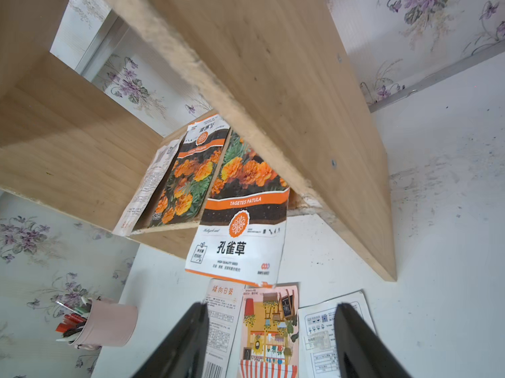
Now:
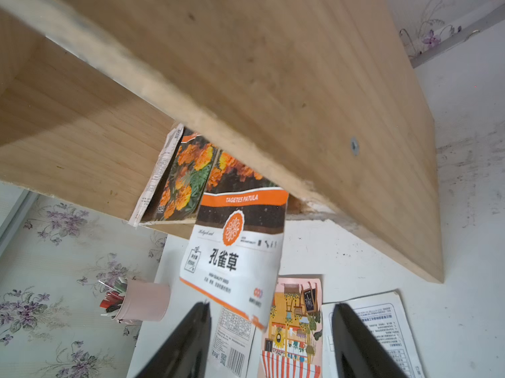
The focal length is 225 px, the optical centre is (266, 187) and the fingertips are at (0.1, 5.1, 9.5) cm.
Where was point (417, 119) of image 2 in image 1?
[373, 150]
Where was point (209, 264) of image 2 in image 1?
[218, 253]
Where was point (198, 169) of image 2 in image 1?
[199, 180]
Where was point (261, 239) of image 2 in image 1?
[266, 229]
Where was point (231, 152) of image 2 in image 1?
[264, 156]
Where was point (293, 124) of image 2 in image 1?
[300, 143]
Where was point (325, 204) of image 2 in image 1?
[316, 199]
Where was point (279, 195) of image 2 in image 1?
[280, 196]
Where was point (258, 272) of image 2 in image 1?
[264, 252]
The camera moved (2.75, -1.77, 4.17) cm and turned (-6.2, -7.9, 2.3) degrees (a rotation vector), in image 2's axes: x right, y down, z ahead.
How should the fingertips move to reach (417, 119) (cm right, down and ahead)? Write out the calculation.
Same point in image 1: (373, 150)
Lens distortion: small
Corrected for the turn = (373, 150) rotated by (6.2, 7.9, -2.3) degrees = (415, 115)
Disparity in y = 115 − 119 = -4 px, too small to triangulate
Depth by eye ≈ 23.2 cm
Right of the camera ≈ 15.6 cm
Down from the camera ≈ -6.5 cm
Offset = (right, down, depth) − fingertips = (15.6, -6.5, 23.2) − (0.1, 5.1, 9.5) = (15.5, -11.6, 13.7) cm
Between the fingers? no
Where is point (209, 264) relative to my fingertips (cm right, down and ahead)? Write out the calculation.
Same point in image 1: (218, 253)
Lens distortion: small
Corrected for the turn = (218, 253) rotated by (6.2, 7.9, -2.3) degrees = (253, 227)
Disparity in x = 253 − 209 = 44 px
Pixels from centre = 253 − 266 = -13 px
Depth = (focal length × move right − pixels from centre × move ahead) ÷ disparity = (225 × 2.75 − (-13) × 4.17) ÷ 44 = (618.75 − (-54.21)) ÷ 44 = 672.96 ÷ 44 = 15.3 cm
Right of the camera ≈ -3.9 cm
Down from the camera ≈ 4.9 cm
Offset = (right, down, depth) − fingertips = (-3.9, 4.9, 15.3) − (0.1, 5.1, 9.5) = (-4.0, -0.2, 5.8) cm
Between the fingers? no
